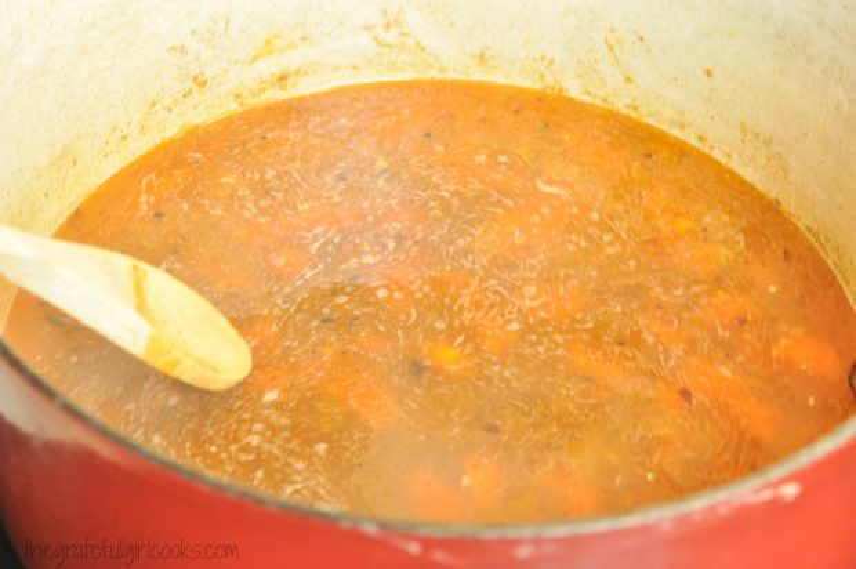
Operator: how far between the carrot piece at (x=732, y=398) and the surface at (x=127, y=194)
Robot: approximately 21.4 centimetres
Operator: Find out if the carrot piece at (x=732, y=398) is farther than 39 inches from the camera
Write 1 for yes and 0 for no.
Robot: 0
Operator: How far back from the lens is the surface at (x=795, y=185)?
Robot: approximately 54.9 centimetres
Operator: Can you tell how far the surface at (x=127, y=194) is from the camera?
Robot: approximately 54.2 centimetres
